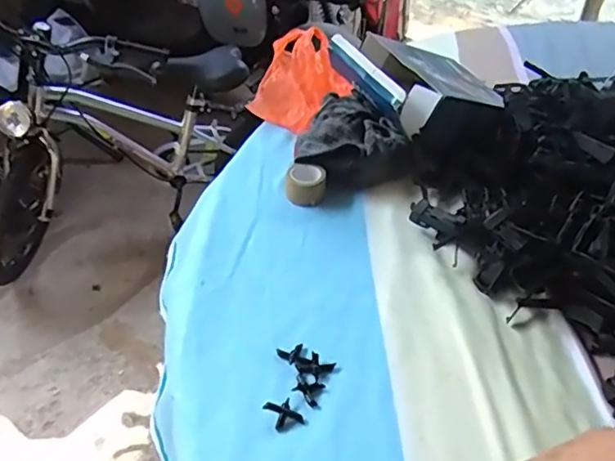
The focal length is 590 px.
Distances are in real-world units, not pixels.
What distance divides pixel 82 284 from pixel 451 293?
141.8 centimetres

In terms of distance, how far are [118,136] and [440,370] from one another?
135.2 centimetres

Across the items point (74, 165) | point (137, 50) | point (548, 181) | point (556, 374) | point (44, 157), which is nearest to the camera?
point (556, 374)

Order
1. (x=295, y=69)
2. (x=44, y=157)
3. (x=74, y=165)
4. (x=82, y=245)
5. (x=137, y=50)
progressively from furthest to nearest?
(x=74, y=165)
(x=82, y=245)
(x=44, y=157)
(x=137, y=50)
(x=295, y=69)

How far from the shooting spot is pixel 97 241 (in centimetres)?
178.5

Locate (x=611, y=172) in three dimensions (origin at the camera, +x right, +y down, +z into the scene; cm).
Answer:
(22.9, -4.4, 44.4)

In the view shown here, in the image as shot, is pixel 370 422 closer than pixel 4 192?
Yes

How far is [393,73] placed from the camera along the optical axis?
2.151 ft

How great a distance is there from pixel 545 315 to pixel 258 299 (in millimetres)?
225

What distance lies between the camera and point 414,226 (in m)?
0.525

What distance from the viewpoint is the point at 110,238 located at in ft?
5.813

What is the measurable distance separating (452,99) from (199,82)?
1019 mm

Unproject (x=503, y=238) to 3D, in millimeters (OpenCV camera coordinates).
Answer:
(156, 6, 468)

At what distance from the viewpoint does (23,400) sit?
1.371 meters

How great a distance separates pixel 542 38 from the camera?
34.79 inches

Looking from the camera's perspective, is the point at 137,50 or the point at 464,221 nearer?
the point at 464,221

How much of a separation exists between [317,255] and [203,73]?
1.050 metres

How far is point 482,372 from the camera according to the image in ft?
1.367

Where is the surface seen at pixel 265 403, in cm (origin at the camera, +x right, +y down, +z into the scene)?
(-2.8, 11.5, 39.1)

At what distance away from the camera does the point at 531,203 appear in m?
0.472

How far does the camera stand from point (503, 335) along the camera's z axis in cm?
44.3

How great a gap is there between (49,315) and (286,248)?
1286 millimetres

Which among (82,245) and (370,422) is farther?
(82,245)
